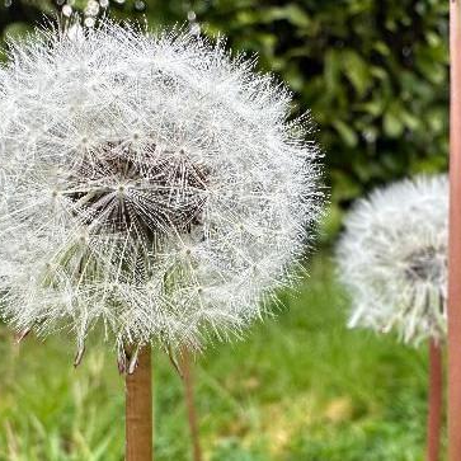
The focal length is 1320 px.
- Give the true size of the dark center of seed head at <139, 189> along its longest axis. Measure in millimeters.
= 17
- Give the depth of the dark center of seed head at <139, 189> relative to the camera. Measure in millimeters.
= 162
